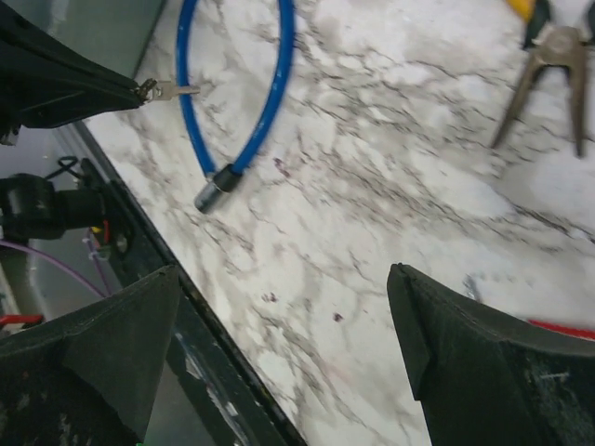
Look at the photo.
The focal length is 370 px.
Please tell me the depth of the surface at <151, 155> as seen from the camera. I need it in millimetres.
494 millimetres

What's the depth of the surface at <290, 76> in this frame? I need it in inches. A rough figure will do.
13 inches

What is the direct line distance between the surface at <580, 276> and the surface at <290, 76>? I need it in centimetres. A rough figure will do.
26 centimetres

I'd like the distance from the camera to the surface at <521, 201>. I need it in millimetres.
220 millimetres

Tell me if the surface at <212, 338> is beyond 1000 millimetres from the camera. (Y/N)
N

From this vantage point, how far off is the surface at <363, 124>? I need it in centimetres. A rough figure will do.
28 centimetres

